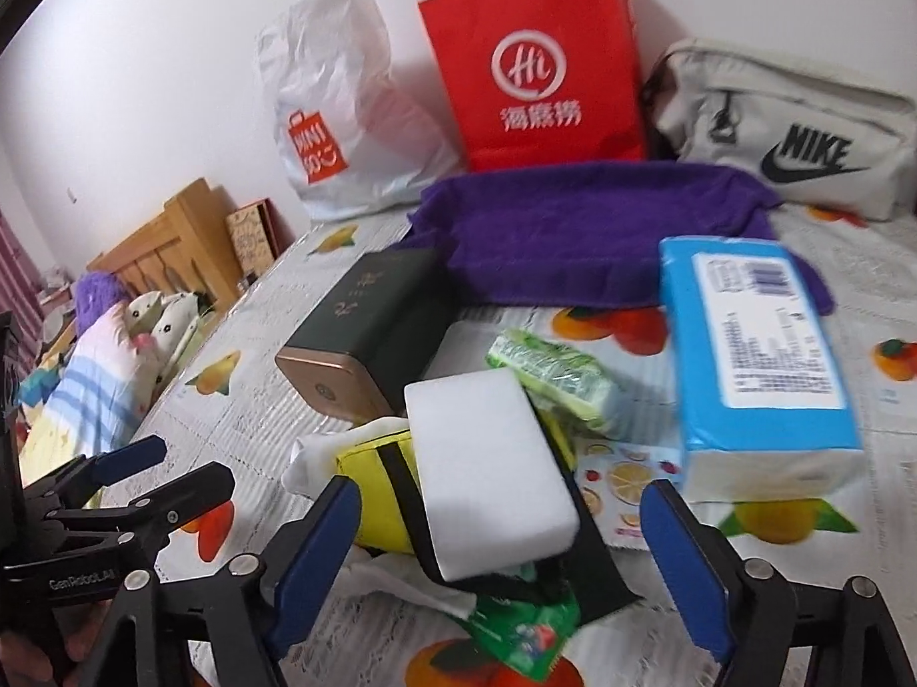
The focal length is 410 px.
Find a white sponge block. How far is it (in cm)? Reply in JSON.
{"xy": [500, 507], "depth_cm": 13.8}
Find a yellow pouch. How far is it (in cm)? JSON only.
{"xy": [382, 528], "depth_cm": 15.9}
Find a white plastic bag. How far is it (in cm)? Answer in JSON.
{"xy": [359, 150], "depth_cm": 42.6}
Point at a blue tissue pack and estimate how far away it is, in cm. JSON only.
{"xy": [766, 417], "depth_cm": 14.6}
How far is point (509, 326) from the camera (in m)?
0.31
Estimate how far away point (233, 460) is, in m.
0.27
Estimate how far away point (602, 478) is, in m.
0.19
